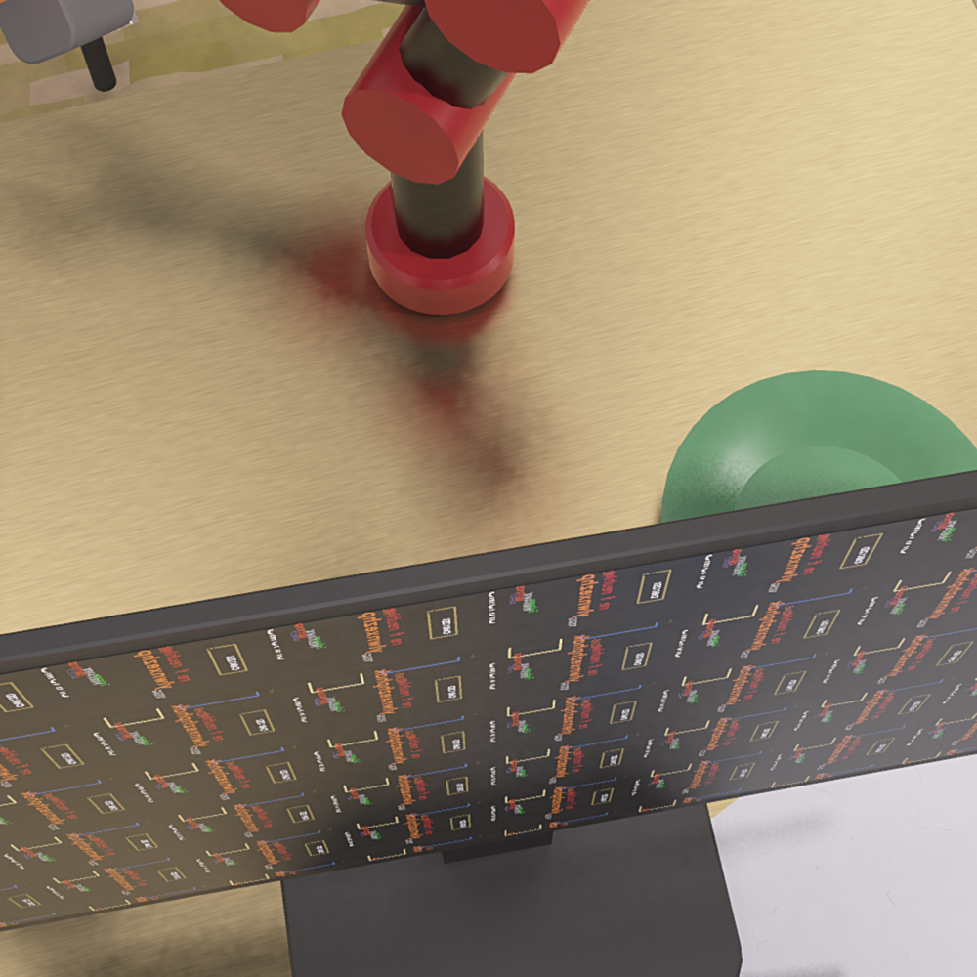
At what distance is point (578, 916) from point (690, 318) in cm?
35.9

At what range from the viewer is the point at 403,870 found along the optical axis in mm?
799

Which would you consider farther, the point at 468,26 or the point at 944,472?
the point at 944,472

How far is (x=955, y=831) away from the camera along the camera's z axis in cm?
81.6

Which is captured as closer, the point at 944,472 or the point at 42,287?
the point at 944,472

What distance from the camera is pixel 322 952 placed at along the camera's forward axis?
78.3cm

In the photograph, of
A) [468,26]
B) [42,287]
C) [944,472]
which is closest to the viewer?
[468,26]

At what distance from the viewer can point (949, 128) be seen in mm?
1003

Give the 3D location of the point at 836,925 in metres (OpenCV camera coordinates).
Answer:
(0.174, 0.219, 0.796)

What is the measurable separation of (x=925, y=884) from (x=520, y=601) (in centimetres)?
44.4

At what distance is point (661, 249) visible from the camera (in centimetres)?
96.6

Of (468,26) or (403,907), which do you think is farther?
(403,907)

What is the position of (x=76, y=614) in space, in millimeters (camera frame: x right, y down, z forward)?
(-225, 69, 869)

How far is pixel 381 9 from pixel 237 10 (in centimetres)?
115.2

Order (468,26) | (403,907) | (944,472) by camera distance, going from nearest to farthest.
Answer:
(468,26), (403,907), (944,472)

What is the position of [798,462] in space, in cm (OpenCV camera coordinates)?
(17.5, -1.5, 90.0)

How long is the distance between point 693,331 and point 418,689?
483 millimetres

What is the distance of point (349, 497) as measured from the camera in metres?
0.897

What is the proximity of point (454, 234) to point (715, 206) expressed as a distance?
17.8 centimetres

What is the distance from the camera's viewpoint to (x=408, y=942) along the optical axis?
78.4 cm

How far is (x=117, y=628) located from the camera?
0.428 m

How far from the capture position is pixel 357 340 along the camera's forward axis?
0.940m

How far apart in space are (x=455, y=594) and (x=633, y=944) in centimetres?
40.3
